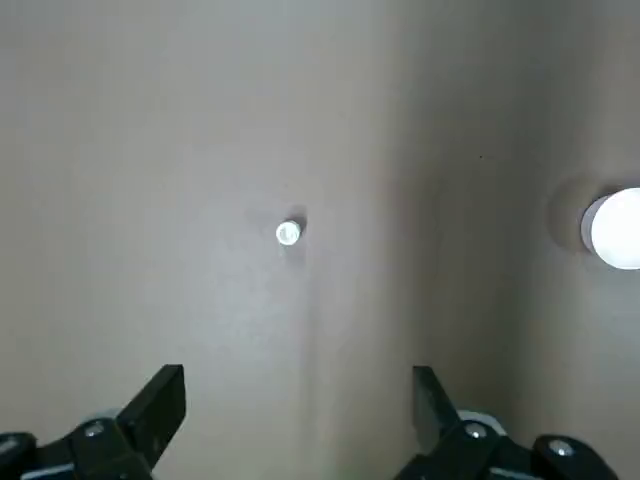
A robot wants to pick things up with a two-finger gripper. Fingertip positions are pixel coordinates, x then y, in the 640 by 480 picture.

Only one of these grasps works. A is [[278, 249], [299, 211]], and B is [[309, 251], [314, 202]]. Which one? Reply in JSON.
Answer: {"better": "A", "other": "misses"}

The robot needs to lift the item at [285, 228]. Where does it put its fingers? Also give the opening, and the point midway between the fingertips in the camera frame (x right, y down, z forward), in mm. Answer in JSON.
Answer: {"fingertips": [[277, 219], [302, 243]], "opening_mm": 53, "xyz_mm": [-49, -22, 592]}

